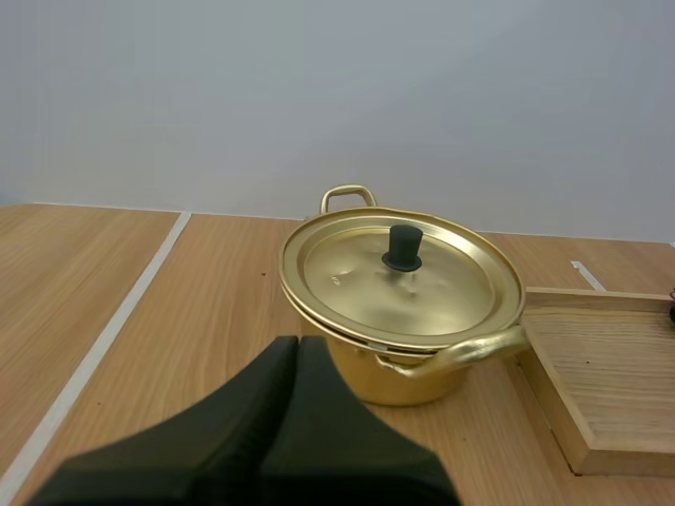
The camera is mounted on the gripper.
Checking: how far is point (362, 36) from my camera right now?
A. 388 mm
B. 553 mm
A. 388 mm

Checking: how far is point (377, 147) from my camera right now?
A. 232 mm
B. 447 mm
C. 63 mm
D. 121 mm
B. 447 mm

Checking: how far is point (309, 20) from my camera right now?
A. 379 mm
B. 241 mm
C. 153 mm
A. 379 mm

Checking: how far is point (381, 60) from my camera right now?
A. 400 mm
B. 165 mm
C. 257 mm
A. 400 mm

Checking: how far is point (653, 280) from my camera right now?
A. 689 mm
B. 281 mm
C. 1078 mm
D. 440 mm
D. 440 mm

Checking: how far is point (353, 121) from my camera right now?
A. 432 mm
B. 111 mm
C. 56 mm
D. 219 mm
A. 432 mm

